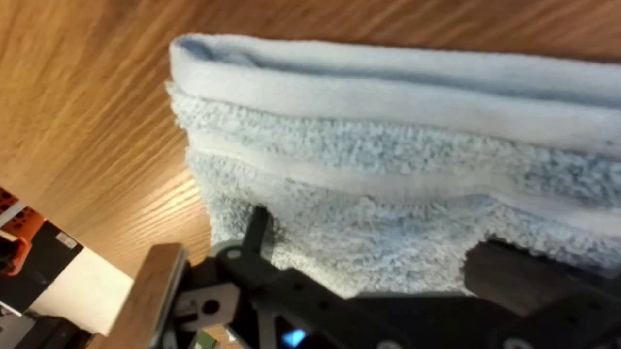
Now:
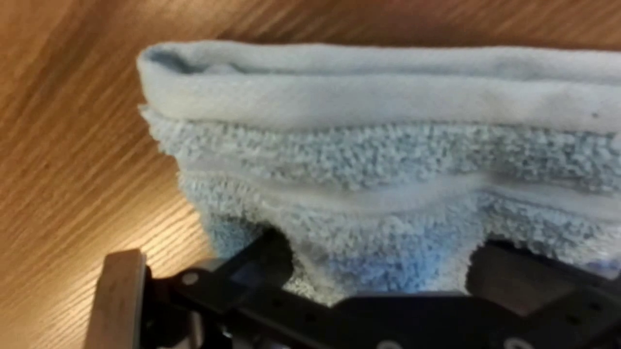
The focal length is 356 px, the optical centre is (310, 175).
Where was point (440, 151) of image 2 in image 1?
moved
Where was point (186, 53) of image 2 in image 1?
moved
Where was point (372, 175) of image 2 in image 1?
moved
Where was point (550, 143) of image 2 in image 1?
moved
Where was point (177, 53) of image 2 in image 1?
moved
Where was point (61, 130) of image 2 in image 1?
out of view
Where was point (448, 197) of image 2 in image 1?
moved
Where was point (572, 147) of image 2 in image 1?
moved
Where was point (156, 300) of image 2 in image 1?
on the gripper
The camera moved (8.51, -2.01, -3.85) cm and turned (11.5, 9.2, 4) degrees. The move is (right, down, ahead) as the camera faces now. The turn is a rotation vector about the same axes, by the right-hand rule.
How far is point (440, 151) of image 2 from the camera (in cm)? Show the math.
In image 1: it moved, so can't triangulate
Depth by eye ≈ 11.3 cm
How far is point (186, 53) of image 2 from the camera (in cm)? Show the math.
In image 1: it moved, so can't triangulate
Depth by eye ≈ 11.1 cm
